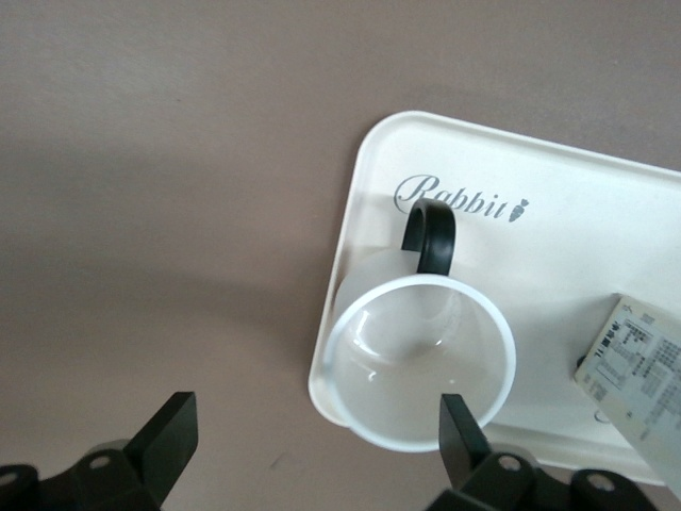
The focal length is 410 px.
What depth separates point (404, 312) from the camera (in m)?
0.287

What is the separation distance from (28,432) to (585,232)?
43.4 cm

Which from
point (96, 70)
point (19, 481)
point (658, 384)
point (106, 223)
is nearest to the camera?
point (19, 481)

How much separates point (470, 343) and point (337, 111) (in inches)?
6.59

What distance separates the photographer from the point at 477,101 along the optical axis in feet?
0.845

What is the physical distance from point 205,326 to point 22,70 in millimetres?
197

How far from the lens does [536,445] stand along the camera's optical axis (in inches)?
12.22

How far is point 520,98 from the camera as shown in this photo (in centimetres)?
25.7

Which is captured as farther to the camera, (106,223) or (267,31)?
(106,223)

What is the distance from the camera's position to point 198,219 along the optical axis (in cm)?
27.6

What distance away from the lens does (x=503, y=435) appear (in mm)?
308

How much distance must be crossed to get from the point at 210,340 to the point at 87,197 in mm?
126

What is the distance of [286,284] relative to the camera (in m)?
0.287

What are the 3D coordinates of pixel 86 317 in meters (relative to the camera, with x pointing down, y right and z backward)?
(0.041, -0.184, -0.293)

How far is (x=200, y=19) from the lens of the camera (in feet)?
0.809

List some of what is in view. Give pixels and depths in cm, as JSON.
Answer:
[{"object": "cup", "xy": [421, 362], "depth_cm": 29.0}, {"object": "tray", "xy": [553, 233], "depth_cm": 27.5}, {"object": "milk", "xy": [638, 358], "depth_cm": 25.0}]

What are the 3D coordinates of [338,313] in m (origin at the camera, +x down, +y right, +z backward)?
(0.027, -0.003, -0.211)

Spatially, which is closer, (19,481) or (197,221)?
(19,481)
